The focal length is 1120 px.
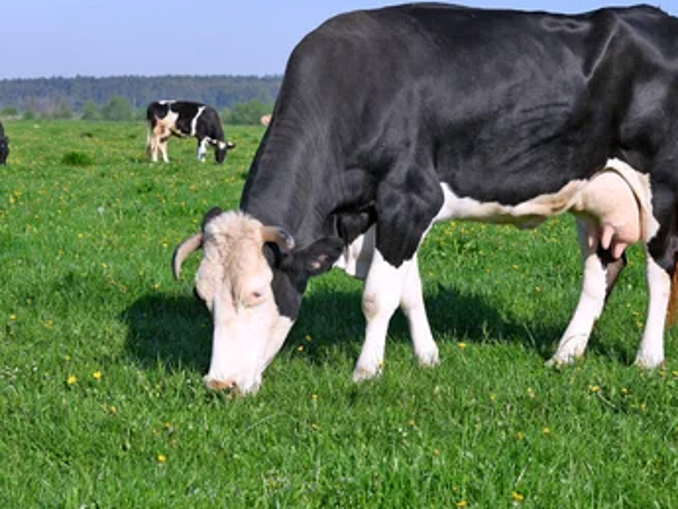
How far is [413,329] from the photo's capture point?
7.88 m

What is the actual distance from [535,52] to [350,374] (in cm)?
267

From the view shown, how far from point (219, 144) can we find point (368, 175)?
27472 millimetres

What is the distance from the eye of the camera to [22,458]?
5.59 m

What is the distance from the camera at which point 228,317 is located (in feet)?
22.0

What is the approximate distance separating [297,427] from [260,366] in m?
0.89

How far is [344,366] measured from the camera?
25.4 feet

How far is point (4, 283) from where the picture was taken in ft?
32.8

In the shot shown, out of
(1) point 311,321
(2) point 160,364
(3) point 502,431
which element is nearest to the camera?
(3) point 502,431

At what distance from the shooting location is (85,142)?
133 ft

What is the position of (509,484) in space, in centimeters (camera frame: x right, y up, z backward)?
(75, -101, -493)

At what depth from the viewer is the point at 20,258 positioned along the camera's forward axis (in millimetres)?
11296

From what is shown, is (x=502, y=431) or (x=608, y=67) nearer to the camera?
(x=502, y=431)

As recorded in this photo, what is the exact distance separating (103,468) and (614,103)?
4822 mm

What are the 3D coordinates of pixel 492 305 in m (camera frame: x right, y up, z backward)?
(1.34, -0.45, -9.84)

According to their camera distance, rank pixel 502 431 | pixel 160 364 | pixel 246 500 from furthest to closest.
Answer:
pixel 160 364 > pixel 502 431 > pixel 246 500

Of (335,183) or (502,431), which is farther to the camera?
(335,183)

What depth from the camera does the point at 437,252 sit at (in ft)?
40.8

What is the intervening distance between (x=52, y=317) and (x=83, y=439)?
3.26 meters

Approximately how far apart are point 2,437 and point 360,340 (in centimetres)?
353

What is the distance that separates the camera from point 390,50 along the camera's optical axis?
759 centimetres

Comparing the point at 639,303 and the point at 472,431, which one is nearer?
the point at 472,431

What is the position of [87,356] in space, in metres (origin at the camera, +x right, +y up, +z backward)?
(-1.74, -0.71, -7.64)
